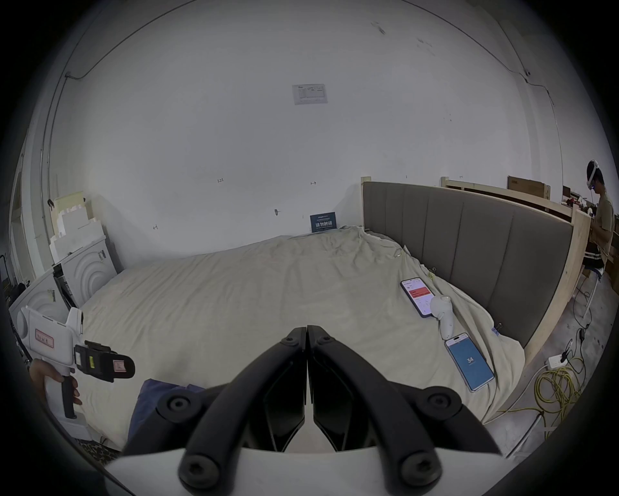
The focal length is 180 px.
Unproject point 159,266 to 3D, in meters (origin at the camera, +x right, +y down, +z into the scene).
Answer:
(-1.053, 0.128, 0.998)

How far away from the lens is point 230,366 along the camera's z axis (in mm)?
354

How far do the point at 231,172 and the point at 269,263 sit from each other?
0.685 meters

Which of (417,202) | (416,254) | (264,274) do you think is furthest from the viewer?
(264,274)

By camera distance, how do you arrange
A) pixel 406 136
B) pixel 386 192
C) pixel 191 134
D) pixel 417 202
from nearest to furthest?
pixel 417 202
pixel 386 192
pixel 191 134
pixel 406 136

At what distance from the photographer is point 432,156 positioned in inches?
46.84

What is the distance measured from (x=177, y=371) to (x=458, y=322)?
2.402ft

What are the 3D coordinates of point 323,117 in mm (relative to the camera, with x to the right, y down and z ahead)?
(88, -869, 1014)

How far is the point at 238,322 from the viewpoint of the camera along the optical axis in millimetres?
496

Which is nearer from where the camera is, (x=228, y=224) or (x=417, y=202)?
(x=417, y=202)

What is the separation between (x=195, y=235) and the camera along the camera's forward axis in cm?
116.6

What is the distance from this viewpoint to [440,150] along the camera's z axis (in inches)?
46.43

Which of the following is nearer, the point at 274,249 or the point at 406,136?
the point at 274,249

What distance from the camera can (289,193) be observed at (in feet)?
3.845

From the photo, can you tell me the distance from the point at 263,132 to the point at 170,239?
3.390 ft

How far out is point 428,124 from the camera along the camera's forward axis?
1087mm

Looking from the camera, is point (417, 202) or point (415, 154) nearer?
point (417, 202)

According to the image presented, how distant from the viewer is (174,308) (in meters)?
0.556

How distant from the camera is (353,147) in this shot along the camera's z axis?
1113mm

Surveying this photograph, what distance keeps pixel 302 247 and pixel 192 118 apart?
117.2cm

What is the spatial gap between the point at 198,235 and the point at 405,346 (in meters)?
1.353

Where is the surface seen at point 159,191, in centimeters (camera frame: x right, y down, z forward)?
(-111.0, -41.6, 100.8)

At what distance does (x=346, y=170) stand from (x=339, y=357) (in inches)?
49.67
